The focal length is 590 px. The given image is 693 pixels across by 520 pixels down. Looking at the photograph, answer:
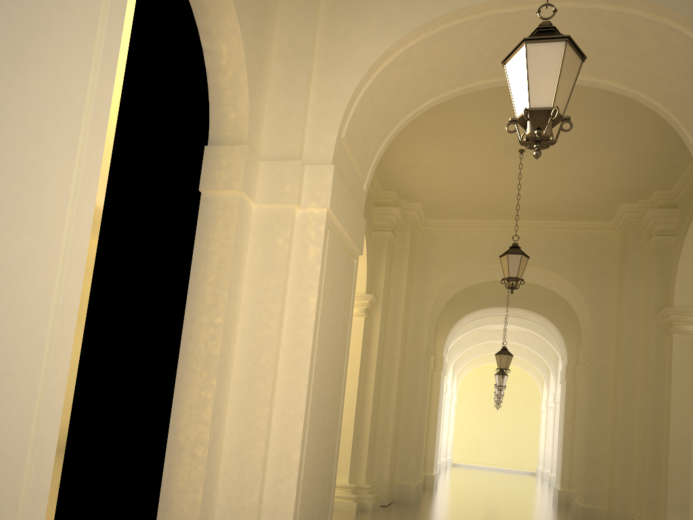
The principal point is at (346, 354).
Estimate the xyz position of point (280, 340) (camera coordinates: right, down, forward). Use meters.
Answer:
(-0.61, -0.13, 5.46)

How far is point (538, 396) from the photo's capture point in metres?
38.4

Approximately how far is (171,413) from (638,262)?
10306 millimetres

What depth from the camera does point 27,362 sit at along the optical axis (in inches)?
84.8

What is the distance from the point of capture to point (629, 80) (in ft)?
20.3

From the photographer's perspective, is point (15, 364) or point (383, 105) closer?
point (15, 364)

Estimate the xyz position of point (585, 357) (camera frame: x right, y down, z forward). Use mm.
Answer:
(5425, 58, 13438)

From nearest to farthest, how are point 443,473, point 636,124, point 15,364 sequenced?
1. point 15,364
2. point 636,124
3. point 443,473

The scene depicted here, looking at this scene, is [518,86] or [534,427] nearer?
[518,86]

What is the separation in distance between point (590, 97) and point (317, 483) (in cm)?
677

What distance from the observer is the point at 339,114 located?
569 centimetres

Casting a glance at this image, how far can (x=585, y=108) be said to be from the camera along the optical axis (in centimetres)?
880

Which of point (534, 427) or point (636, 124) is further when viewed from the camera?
point (534, 427)

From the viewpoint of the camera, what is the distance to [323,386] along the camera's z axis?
19.3 feet

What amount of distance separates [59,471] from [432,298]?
911 cm

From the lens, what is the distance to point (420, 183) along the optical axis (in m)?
12.0

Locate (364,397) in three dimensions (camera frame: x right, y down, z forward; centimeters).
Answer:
(37, 87, 1211)

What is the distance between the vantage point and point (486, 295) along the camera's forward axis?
59.3 ft

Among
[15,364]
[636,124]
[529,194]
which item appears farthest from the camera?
[529,194]

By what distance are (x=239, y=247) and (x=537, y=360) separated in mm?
26661

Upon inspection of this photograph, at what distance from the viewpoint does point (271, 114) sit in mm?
5750

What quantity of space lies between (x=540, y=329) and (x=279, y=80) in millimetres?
18752

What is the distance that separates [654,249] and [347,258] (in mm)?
7710
